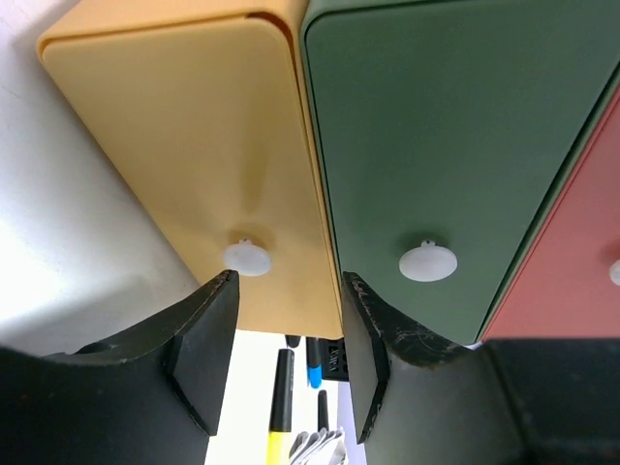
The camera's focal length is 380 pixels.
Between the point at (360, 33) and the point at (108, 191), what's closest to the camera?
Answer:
The point at (360, 33)
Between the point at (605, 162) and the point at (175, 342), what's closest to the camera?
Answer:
The point at (175, 342)
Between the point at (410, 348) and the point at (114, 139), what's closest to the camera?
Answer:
The point at (410, 348)
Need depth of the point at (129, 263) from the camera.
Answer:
5.8 inches
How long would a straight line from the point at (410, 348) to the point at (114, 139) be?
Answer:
4.2 inches
